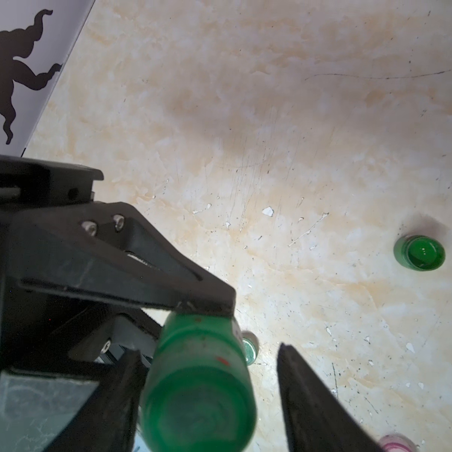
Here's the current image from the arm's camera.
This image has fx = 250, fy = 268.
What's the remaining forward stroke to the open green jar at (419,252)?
14.5 cm
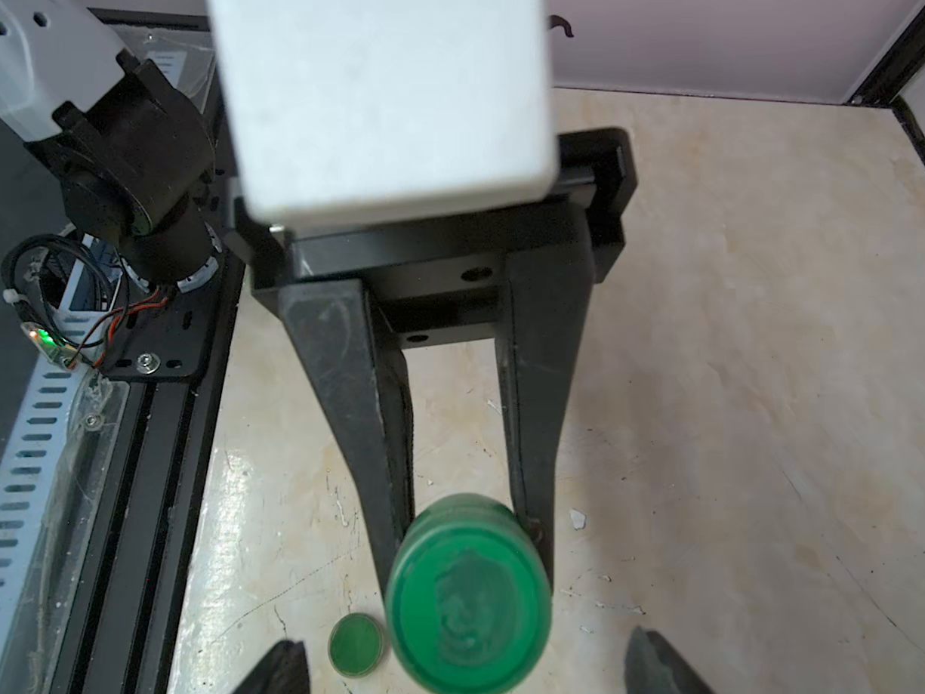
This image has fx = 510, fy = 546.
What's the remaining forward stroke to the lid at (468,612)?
0.5 cm
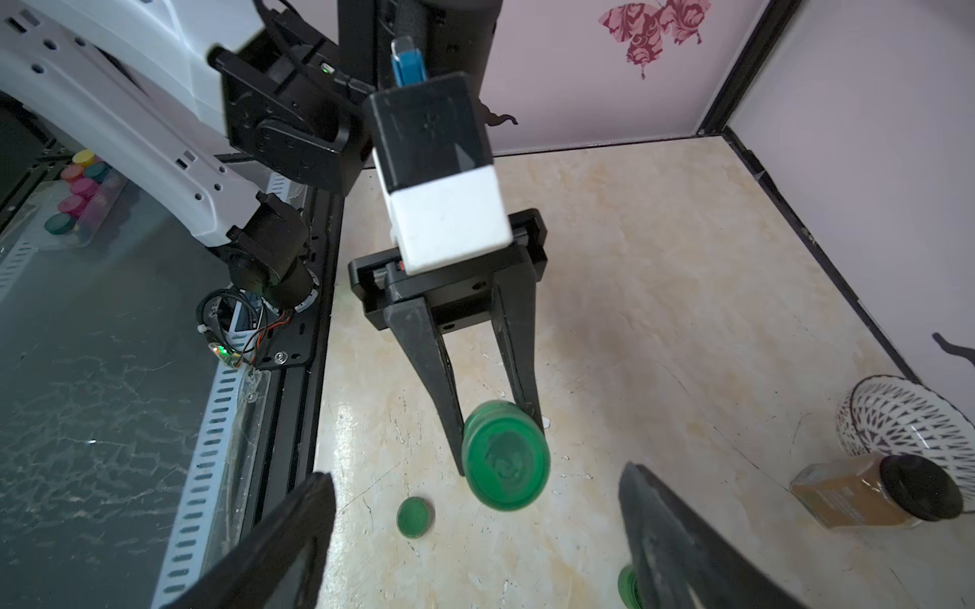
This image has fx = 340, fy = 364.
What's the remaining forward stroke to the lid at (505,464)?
2.6 cm
